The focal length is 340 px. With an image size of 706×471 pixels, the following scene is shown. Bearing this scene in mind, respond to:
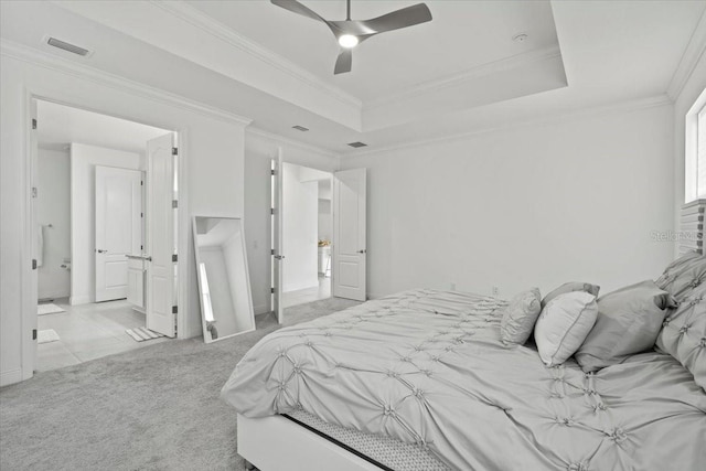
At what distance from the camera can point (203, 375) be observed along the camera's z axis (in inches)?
117

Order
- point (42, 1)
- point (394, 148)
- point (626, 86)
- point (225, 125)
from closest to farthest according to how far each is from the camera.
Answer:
point (42, 1) → point (626, 86) → point (225, 125) → point (394, 148)

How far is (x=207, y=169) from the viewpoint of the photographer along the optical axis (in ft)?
13.7

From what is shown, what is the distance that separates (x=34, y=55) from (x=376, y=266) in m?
4.83

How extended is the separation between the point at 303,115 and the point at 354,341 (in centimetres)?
331

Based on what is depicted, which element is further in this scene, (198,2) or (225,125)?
(225,125)

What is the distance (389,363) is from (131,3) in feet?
10.2

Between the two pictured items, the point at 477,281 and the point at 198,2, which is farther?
the point at 477,281

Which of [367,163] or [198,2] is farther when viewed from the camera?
[367,163]

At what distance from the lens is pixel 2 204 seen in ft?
9.11

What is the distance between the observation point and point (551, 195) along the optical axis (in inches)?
171

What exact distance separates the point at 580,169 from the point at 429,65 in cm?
220

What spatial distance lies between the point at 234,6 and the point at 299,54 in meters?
0.88

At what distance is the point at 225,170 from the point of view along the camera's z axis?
4367 mm

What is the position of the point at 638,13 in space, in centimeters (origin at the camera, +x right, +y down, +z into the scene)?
(189, -147, 228)

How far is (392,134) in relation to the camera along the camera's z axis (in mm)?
5059

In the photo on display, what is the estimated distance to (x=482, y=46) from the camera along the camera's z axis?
3.42 metres

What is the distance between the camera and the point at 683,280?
1621 mm

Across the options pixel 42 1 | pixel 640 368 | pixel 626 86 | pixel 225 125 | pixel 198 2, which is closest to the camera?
pixel 640 368

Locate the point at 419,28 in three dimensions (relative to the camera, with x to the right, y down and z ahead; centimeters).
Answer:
(60, -188, 312)

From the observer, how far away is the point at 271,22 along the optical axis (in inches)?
119

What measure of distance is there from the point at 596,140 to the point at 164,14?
4.58 m

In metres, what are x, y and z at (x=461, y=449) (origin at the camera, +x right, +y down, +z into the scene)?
(0.36, 0.71, 1.14)
